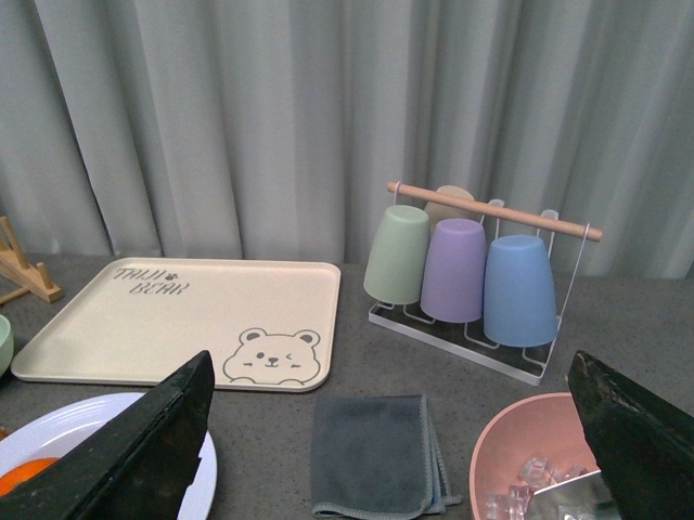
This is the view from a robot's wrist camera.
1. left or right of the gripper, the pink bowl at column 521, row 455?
right
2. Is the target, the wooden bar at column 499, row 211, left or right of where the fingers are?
right
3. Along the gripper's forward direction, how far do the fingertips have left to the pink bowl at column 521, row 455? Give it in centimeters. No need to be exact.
about 16 centimeters
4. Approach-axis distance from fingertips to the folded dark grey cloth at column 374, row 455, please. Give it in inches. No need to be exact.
about 7 inches
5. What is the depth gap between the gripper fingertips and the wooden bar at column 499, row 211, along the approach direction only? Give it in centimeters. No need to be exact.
about 39 centimeters
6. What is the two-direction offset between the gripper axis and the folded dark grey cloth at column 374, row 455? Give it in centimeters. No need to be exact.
2 centimeters to the right; 29 centimeters down
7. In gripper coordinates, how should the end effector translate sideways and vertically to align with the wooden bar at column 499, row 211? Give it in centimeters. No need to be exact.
17 centimeters to the right; 13 centimeters down
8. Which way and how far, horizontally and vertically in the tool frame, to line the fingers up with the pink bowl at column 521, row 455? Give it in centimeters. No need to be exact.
14 centimeters to the right; 26 centimeters down
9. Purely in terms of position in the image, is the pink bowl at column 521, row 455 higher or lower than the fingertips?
lower
